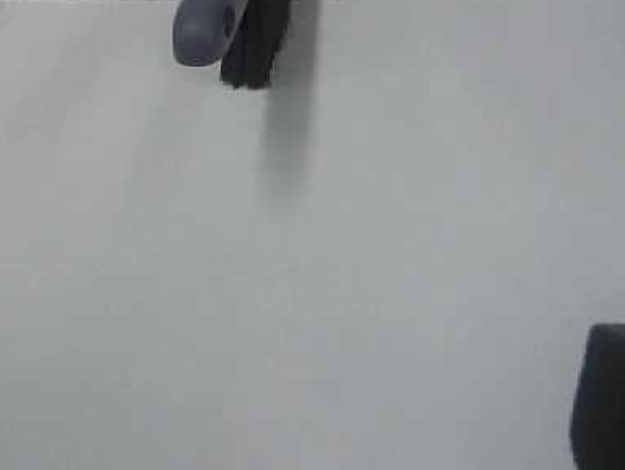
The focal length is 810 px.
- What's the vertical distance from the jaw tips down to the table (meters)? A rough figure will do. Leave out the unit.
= 0.26
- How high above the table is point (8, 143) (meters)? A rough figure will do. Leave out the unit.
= 0.00
